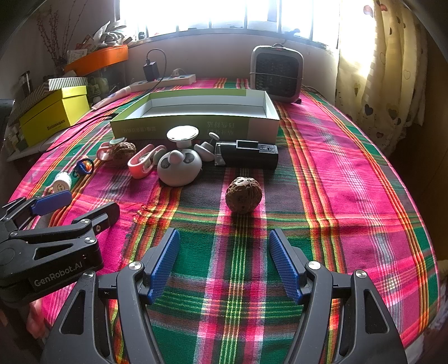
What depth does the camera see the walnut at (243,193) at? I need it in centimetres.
Depth: 12.3cm.
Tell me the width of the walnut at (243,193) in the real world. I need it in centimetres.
My estimate is 2.7cm.
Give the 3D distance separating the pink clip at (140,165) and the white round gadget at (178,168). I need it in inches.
I'd say 1.7in.
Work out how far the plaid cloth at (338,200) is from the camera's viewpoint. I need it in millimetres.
It's about 147mm away.
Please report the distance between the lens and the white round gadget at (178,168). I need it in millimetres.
It's about 157mm away.
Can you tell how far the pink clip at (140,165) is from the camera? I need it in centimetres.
That's 16.1cm.
